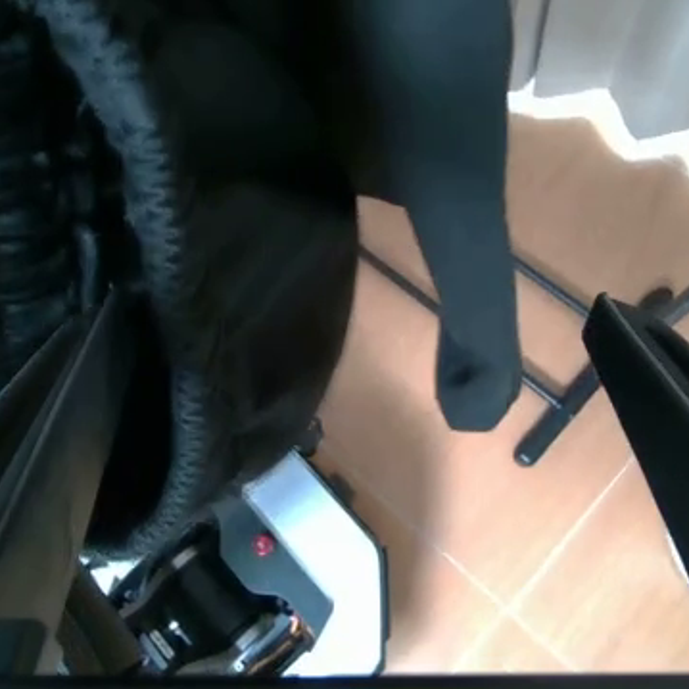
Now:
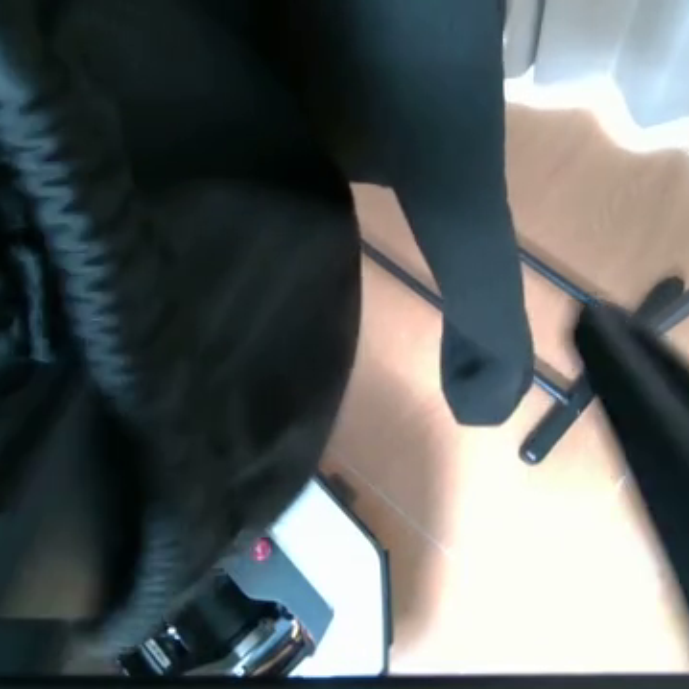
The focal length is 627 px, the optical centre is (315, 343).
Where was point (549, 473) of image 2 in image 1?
[543, 475]
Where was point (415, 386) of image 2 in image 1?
[411, 390]
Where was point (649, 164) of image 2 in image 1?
[643, 174]
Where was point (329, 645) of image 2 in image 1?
[327, 640]
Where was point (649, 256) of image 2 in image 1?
[640, 266]
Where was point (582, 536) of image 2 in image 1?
[573, 537]
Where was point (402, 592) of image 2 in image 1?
[399, 589]
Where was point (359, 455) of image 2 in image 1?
[358, 457]
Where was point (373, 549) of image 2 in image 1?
[372, 546]
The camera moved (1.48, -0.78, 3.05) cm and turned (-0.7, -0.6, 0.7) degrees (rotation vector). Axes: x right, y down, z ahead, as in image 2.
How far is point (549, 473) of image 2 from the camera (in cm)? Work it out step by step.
Same point in image 1: (543, 475)
Lens distortion: small
With the camera's turn undone = (543, 475) rotated by (0.7, 0.6, -0.7) degrees = (551, 465)
Shift in y = 465 - 473 = -8 px, too small to triangulate
Estimated depth: about 107.4 cm
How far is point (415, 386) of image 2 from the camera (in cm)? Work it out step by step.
Same point in image 1: (411, 390)
Lens distortion: small
With the camera's turn undone = (411, 390) rotated by (0.7, 0.6, -0.7) degrees = (418, 381)
Shift in y = 381 - 386 = -5 px, too small to triangulate
Estimated depth: about 115.7 cm
